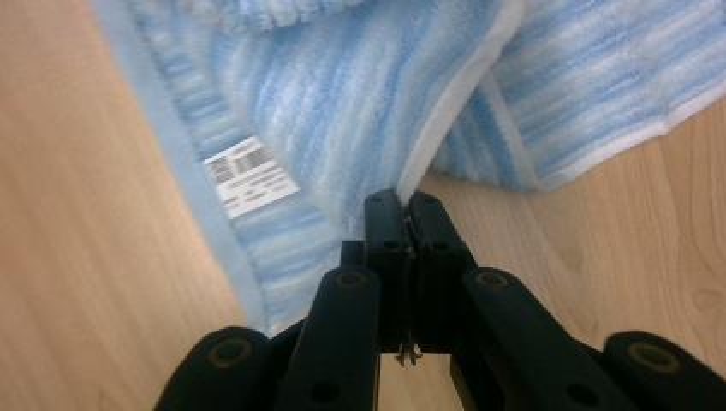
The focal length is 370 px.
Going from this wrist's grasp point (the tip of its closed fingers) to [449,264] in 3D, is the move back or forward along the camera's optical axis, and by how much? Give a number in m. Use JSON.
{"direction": "back", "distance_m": 0.035}

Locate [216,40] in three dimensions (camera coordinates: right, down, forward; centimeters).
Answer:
(-5.6, -6.4, 14.3)

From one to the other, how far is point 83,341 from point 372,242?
155 mm

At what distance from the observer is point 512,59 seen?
0.507 feet

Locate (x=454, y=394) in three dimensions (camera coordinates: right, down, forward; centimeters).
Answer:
(4.4, 9.1, 17.8)

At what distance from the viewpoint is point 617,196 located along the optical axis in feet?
0.552

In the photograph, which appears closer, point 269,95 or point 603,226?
point 269,95

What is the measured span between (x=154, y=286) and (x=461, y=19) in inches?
6.42

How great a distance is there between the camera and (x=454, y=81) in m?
0.131

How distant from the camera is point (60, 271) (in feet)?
0.509

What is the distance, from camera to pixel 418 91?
0.441 feet

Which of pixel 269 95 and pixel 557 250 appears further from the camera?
pixel 557 250

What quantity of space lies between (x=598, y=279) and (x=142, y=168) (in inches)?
8.20

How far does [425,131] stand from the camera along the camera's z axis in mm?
130

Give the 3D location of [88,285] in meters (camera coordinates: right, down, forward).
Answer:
(-0.116, 0.034, 0.157)

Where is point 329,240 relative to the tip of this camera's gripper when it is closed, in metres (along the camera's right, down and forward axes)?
(-0.023, 0.009, 0.048)

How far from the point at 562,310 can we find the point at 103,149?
0.701 ft

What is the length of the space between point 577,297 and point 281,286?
0.454ft

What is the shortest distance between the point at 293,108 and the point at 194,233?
68 millimetres

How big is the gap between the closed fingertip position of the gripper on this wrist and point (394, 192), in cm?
2.1

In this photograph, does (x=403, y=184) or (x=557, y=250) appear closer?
(x=403, y=184)

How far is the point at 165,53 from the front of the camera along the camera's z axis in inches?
5.67

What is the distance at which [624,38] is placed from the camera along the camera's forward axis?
0.155 m

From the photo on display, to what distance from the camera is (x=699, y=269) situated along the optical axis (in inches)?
7.02

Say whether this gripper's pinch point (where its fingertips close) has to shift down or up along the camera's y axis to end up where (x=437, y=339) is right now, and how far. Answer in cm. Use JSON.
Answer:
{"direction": "down", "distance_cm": 2.2}
